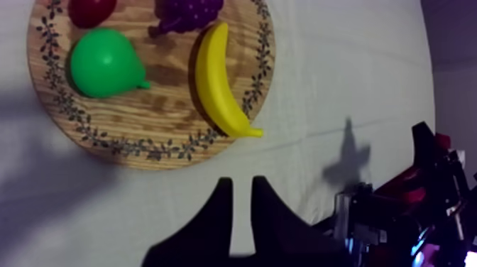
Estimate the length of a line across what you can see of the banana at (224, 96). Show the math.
True span ≈ 13.5 cm
Endpoints: (205, 36), (238, 137)
Span in pixels = √((238 − 205)² + (137 − 36)²) = 106 px
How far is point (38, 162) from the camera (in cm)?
24.4
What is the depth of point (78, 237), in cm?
26.2
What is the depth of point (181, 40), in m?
0.335
